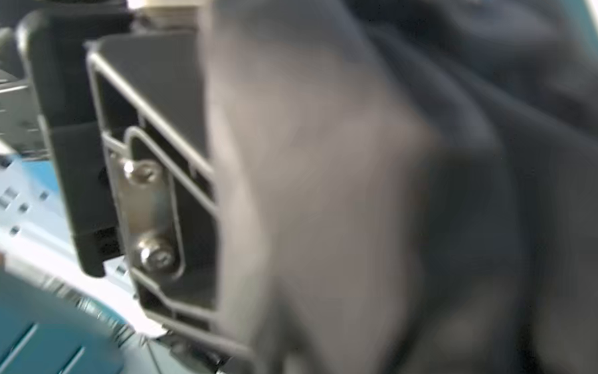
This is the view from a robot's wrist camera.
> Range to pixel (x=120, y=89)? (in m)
0.096
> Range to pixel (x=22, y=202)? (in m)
0.444
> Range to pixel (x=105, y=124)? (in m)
0.106
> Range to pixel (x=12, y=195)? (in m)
0.440
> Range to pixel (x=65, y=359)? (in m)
0.848
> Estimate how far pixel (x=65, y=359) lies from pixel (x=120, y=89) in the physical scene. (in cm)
87.7
